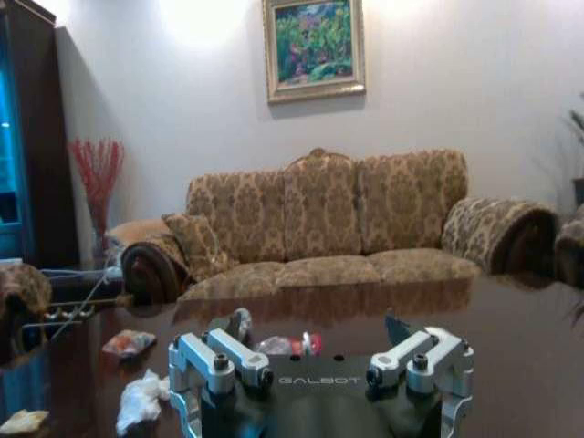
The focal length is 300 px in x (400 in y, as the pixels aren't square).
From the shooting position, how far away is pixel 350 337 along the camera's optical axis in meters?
0.680

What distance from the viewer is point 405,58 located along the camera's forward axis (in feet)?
7.501

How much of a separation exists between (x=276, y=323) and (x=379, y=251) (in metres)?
1.325

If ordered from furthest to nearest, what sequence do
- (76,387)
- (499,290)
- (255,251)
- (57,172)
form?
(57,172) > (255,251) > (499,290) > (76,387)

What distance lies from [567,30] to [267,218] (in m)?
2.418

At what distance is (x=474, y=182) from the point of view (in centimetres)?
228.2

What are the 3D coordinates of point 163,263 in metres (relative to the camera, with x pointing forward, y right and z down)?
(1.610, -0.710, 0.168)

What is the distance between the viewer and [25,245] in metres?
2.206

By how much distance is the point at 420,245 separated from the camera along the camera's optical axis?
195.7 cm

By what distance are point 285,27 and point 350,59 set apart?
55.3 cm

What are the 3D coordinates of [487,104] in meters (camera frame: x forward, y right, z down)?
(2.243, 1.480, -0.673)

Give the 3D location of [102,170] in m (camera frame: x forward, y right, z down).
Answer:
(2.439, -1.585, -0.322)

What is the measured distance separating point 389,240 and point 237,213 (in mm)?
1060

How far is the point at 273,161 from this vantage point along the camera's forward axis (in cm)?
242.4

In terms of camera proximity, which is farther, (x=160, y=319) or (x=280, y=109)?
(x=280, y=109)

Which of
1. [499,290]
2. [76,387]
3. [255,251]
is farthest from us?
[255,251]

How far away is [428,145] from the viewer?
2290 mm

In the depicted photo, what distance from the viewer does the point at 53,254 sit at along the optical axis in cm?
234.6

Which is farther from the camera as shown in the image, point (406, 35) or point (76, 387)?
point (406, 35)

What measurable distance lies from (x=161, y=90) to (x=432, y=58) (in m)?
2.194

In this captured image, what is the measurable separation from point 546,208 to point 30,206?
10.627 feet

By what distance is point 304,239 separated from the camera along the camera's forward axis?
2.058 m

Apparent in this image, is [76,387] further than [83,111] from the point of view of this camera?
No
